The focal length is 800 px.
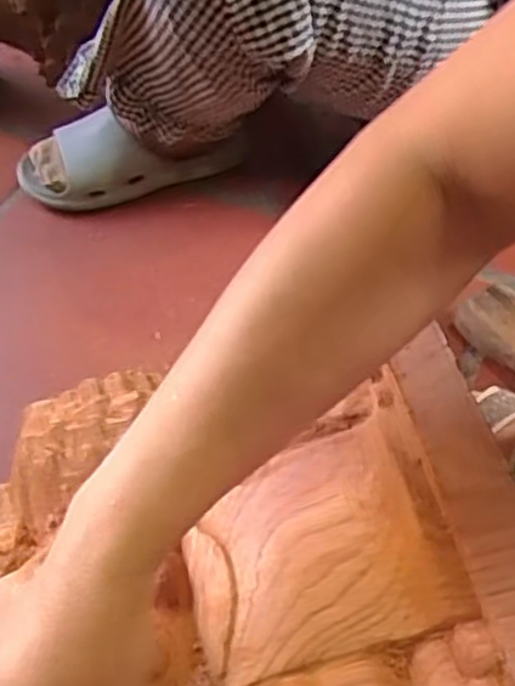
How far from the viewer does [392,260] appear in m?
0.312

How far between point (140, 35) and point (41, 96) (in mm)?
415

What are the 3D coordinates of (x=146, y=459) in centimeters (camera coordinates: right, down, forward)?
(-4.4, 4.7, 31.6)

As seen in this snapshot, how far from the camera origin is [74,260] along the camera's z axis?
2.621 ft

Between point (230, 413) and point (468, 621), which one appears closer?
point (230, 413)

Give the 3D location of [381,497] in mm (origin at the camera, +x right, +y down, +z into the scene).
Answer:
(60, 76, 395)

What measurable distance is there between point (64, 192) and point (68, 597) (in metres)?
0.596

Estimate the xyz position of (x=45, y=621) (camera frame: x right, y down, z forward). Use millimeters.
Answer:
(-84, 110, 309)

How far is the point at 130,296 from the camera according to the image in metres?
0.770

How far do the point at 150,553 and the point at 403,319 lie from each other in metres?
0.138

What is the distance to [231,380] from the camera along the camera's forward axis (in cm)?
31.4

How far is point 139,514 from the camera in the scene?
30.9 centimetres

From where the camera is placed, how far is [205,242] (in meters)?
0.809

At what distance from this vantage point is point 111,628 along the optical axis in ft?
1.021

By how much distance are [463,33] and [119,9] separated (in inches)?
10.38

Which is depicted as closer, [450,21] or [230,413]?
[230,413]

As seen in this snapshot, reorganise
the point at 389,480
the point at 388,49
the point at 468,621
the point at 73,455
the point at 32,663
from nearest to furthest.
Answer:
the point at 32,663 → the point at 468,621 → the point at 389,480 → the point at 73,455 → the point at 388,49

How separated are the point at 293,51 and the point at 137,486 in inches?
12.96

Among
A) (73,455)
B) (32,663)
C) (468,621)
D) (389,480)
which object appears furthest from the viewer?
(73,455)

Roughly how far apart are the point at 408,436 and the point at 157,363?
0.354m

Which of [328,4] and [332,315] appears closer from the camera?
[332,315]

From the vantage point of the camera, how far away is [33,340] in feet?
2.431

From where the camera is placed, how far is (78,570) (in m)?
0.309
